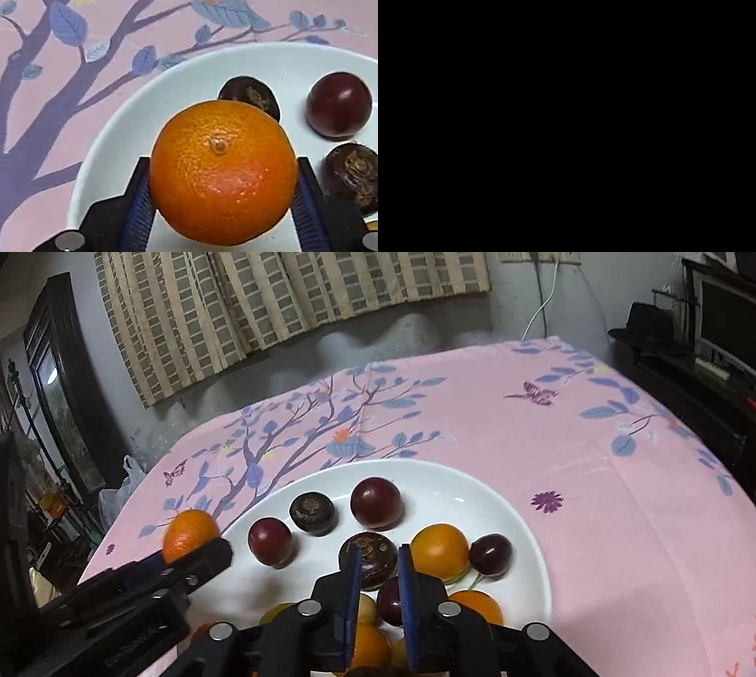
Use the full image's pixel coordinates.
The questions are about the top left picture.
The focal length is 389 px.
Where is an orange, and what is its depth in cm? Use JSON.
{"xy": [222, 171], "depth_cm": 9.4}
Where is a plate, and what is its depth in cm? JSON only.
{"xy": [102, 163], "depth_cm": 17.0}
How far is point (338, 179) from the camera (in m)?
0.189
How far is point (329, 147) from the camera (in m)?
0.229
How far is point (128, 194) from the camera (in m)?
0.096
